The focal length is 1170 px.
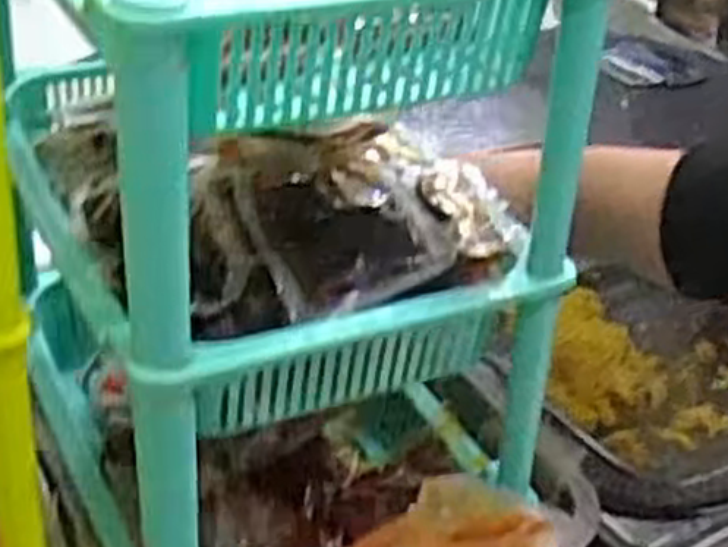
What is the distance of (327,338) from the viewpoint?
45.7 cm

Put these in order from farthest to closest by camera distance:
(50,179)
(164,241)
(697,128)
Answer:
(697,128) > (50,179) > (164,241)

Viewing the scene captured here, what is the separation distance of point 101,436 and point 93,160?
147 millimetres

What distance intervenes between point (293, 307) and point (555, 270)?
0.12 m

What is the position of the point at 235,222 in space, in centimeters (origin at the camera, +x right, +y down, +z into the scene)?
(-5.5, -2.2, 50.3)

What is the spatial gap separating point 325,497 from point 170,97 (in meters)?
0.29

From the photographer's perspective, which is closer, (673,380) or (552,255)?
(552,255)

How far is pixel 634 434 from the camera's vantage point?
2.263 feet

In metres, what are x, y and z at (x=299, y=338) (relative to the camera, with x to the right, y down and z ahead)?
(-0.025, 0.025, 0.454)

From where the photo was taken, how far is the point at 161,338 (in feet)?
1.45

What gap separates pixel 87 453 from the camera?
2.050 feet

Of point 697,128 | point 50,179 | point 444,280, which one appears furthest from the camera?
point 697,128

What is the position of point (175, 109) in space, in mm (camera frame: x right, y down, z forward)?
(-62, -54, 386)

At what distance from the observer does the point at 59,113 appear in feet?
2.09

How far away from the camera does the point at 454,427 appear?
0.64 meters

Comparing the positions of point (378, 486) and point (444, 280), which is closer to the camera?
point (444, 280)

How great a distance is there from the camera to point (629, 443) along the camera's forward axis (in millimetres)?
682

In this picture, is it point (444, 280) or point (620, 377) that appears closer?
point (444, 280)

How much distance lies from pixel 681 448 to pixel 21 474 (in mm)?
395

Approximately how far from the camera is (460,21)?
430 millimetres

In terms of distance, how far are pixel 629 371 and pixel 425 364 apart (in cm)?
27.2

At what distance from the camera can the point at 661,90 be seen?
744mm

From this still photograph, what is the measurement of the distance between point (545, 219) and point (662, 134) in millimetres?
279
